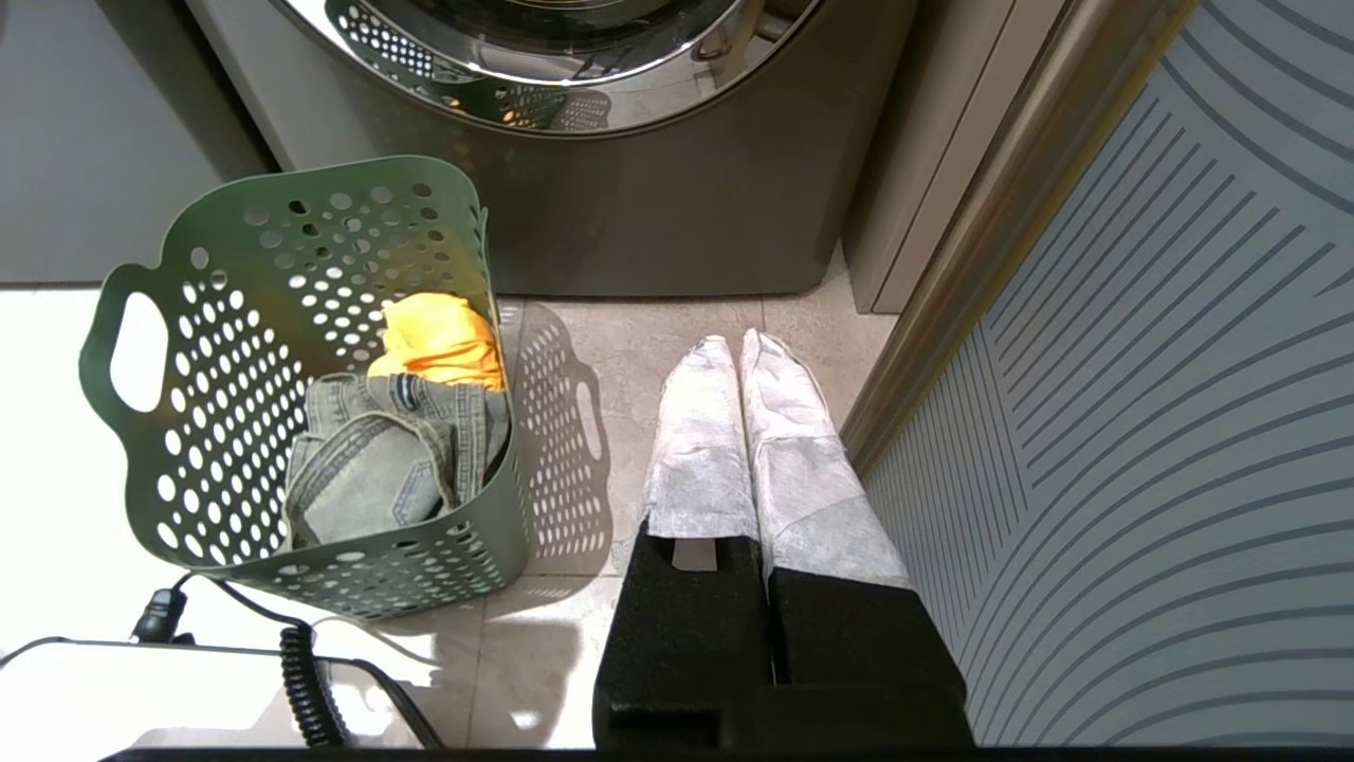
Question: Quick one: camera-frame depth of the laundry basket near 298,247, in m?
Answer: 0.699m

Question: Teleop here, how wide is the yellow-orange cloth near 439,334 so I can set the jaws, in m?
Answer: 0.122m

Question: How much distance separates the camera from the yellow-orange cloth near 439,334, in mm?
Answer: 758mm

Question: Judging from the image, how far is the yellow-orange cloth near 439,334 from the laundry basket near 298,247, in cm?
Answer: 16.4cm

